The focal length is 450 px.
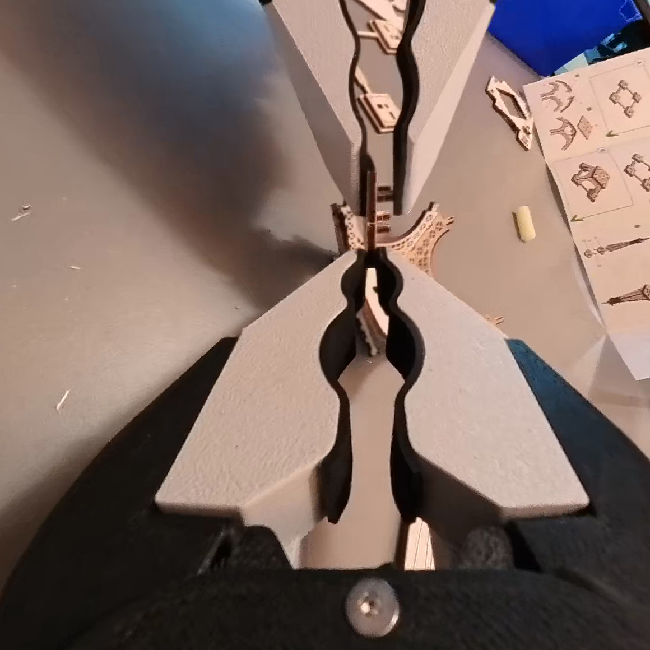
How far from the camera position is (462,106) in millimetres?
335

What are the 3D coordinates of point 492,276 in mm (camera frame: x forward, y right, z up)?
(271, 107, 31)

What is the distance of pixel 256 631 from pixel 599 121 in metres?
0.477

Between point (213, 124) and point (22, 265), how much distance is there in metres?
0.096

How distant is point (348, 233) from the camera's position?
0.167m

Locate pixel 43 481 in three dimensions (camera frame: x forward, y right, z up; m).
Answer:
(0.124, -0.068, -0.038)

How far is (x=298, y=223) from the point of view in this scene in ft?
0.653

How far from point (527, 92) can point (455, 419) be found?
45.4 centimetres

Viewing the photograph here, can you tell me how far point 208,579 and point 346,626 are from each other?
1.7 centimetres

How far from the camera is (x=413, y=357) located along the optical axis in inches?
3.75

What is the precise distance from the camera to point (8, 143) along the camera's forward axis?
14.6 centimetres

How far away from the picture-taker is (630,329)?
1.056ft

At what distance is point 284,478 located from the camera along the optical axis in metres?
0.070

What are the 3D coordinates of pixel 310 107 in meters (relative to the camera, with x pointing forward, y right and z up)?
(0.133, -0.003, 0.066)

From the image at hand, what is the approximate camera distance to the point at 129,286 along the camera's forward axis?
151mm

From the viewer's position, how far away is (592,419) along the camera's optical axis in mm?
73
